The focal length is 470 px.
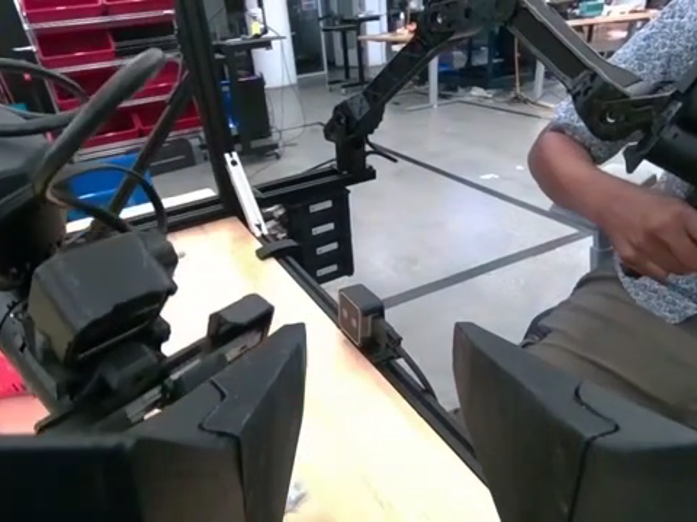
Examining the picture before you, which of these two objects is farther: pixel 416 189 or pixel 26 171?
pixel 416 189

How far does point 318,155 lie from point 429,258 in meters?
1.786

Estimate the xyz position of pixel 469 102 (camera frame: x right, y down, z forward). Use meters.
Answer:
(1.374, -1.807, 5.377)

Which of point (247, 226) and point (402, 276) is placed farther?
point (402, 276)

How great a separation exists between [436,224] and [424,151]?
143.2 centimetres

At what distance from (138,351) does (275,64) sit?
525.5cm

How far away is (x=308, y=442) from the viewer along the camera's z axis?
14.50 inches

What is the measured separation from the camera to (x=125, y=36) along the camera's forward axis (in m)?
3.829

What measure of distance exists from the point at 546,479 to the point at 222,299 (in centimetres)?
53.3

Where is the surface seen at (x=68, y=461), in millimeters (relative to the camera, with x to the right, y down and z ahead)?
(-21, 15, 34)

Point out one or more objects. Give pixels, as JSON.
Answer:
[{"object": "seated person", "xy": [657, 231]}]

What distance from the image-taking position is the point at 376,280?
221.8 centimetres

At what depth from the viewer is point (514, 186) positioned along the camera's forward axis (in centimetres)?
307.1

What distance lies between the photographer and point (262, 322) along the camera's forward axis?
0.274m

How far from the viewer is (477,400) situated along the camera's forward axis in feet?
0.301

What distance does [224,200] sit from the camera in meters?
0.792

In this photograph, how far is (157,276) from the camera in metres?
0.203

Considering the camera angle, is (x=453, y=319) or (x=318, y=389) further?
(x=453, y=319)
